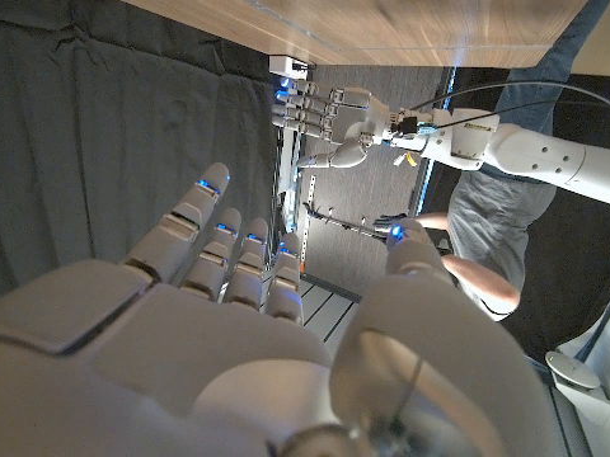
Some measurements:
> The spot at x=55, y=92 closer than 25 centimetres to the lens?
No.
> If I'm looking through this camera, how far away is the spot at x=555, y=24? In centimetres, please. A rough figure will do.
44
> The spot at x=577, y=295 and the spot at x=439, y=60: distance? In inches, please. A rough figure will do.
54
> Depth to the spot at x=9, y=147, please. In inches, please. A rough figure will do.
21
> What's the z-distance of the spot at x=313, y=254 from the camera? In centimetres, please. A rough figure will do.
256
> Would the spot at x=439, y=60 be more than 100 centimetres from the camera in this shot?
No.
